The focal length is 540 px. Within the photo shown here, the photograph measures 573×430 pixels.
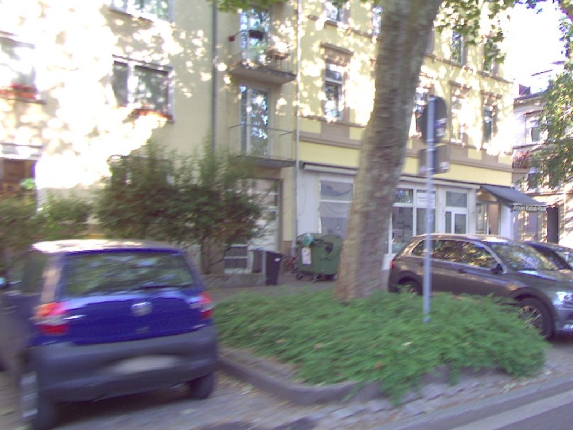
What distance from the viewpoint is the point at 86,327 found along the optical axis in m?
4.77

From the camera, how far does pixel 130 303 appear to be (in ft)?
16.2

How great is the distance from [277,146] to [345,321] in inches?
526

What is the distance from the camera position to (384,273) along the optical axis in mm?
7604

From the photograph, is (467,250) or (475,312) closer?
(475,312)

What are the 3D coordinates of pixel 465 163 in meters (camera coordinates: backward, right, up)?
(-24.57, 8.33, 2.33)

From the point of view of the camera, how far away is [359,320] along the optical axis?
6334 millimetres

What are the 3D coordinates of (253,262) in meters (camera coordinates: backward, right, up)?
(-15.26, -0.86, -1.27)

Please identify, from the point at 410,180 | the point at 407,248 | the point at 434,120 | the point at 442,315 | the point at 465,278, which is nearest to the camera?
the point at 442,315

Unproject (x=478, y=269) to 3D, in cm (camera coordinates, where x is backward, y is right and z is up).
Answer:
(-905, 334, -91)

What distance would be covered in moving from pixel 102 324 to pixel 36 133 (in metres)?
12.2

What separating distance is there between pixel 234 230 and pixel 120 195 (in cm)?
296

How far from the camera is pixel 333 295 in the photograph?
7.67m

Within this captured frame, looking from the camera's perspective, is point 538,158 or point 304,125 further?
point 538,158

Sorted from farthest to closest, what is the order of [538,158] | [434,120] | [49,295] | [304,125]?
[538,158] → [304,125] → [434,120] → [49,295]

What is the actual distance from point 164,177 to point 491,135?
18.2m

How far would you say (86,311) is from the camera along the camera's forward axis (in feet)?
15.7

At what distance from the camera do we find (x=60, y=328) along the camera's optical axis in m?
4.82

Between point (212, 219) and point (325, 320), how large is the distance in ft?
26.6

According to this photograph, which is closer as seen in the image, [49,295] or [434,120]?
[49,295]

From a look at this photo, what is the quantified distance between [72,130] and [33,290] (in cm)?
1166

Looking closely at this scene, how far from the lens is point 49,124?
51.7ft

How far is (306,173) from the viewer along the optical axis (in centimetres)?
1997
